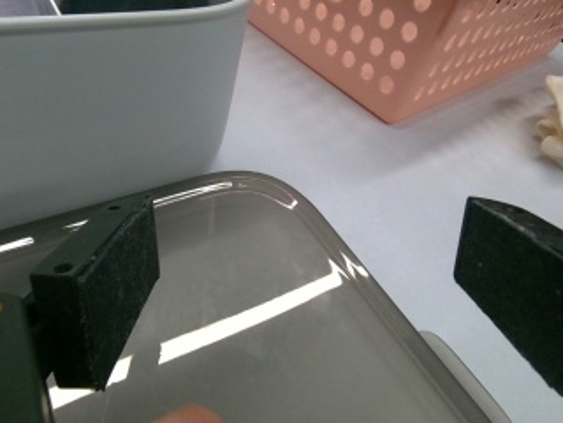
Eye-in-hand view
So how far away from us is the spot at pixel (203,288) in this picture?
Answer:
5.3 in.
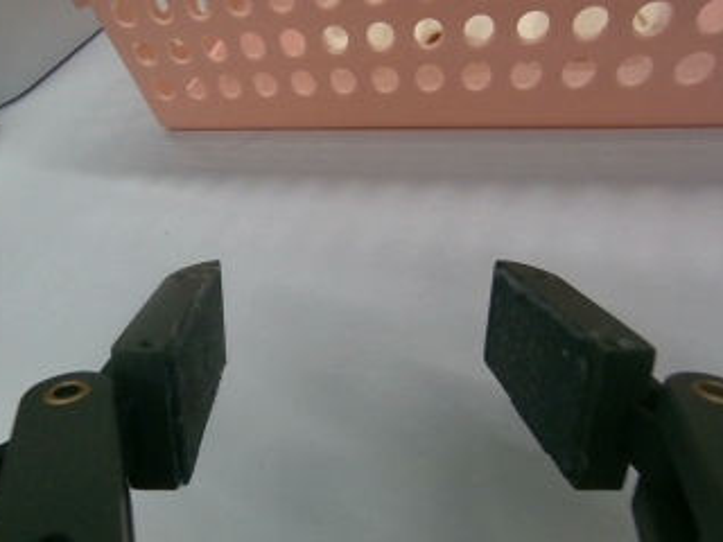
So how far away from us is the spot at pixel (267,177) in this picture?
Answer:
7.1 in.
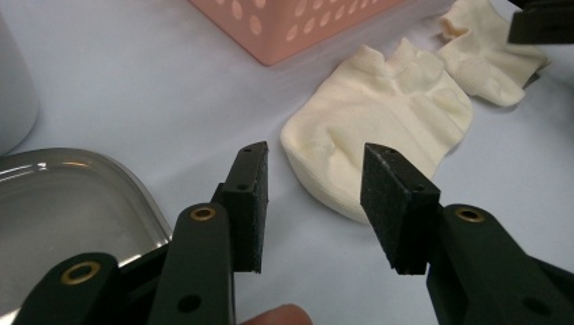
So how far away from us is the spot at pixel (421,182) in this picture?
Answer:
2.9 in.
